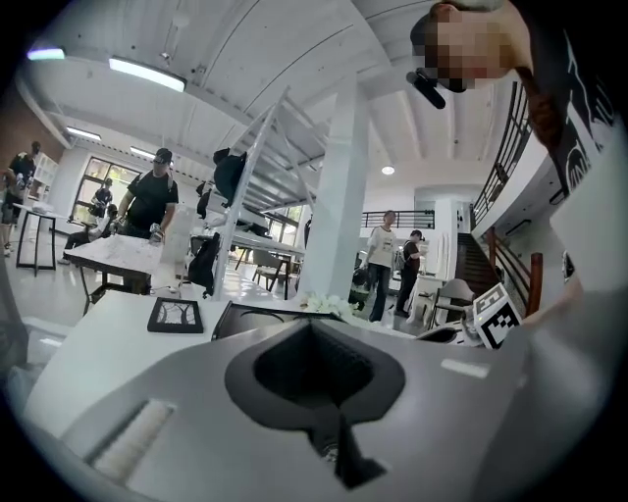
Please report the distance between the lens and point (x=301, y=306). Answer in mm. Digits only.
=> 581
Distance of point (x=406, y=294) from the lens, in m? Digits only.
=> 2.299
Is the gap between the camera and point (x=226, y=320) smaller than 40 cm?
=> yes
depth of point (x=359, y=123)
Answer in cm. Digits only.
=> 89.7
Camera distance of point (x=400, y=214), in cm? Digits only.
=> 541.2
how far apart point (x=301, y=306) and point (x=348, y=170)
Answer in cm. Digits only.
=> 76.8
